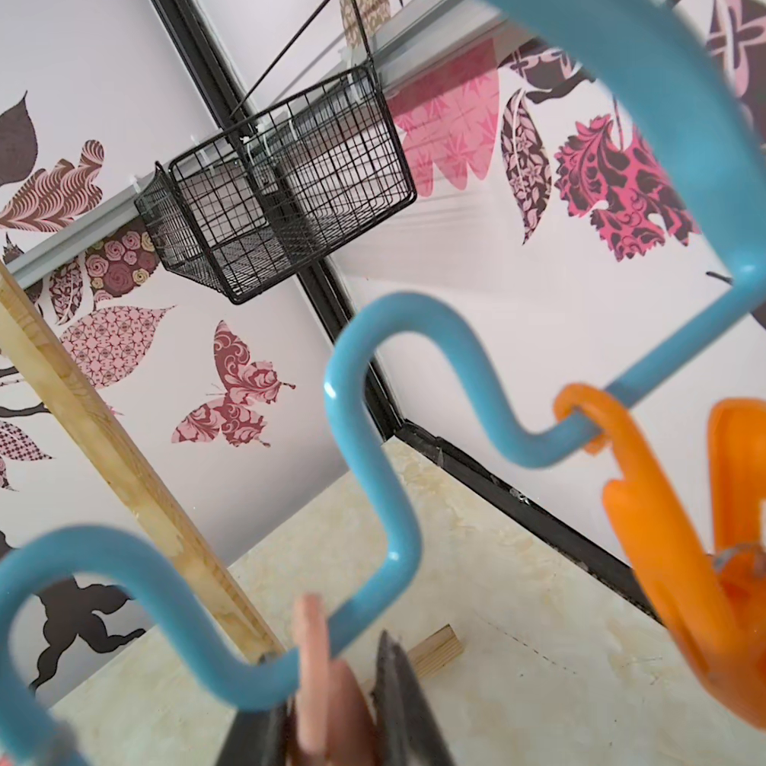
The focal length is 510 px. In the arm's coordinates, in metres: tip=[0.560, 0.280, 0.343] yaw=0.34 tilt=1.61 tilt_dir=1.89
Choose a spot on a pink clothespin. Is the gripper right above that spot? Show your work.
Pink clothespin: at (317, 661)
Going straight down, the gripper lands at: (330, 679)
Gap right in the image ~ 0.006 m, ignoring height (the point only appears left of the landing spot because of the viewpoint)
Gap up in the image ~ -0.012 m, ignoring height (the point only appears above the landing spot because of the viewpoint)
Image right, in the arm's axes = (cos(yaw), sin(yaw)) = (cos(0.34), sin(0.34)) = (0.943, 0.333)
Image up, in the arm's axes = (-sin(yaw), cos(yaw)) = (-0.333, 0.943)
Move = gap right * image right + gap up * image up = 0.006 * (0.943, 0.333) + (-0.012) * (-0.333, 0.943) = (0.010, -0.009) m
Target = tip + move = (0.560, 0.280) + (0.010, -0.009) = (0.570, 0.271) m
Distance to move = sqrt(0.010**2 + (-0.009)**2) = 0.013 m
Lined up (within 0.02 m)? 0.013 < 0.02, so yes
